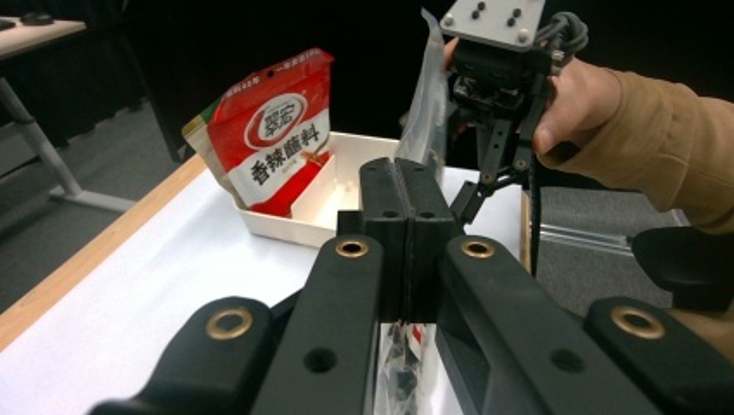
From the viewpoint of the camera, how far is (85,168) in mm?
1918

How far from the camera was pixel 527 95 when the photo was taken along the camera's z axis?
25.6 centimetres

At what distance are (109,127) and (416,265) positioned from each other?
276.6 cm

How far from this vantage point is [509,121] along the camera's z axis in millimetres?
253

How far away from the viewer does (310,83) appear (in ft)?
1.39

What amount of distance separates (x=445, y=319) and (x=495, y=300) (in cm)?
2.4

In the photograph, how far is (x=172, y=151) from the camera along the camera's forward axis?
61.95 inches

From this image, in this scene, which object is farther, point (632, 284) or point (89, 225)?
point (89, 225)

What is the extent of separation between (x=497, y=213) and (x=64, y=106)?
2.46 metres

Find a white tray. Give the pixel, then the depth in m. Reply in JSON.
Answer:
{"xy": [347, 185], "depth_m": 0.561}

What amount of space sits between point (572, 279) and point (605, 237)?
0.946ft

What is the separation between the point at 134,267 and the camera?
0.47m

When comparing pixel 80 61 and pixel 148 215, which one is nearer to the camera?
pixel 148 215

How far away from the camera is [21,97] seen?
186.2 centimetres

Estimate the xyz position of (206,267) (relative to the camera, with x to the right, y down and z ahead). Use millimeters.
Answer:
(-198, 73, 464)

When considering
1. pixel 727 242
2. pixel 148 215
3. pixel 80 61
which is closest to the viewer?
pixel 727 242

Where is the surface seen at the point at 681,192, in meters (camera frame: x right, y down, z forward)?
(0.291, -0.014, 0.344)

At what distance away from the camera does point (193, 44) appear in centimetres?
129.3
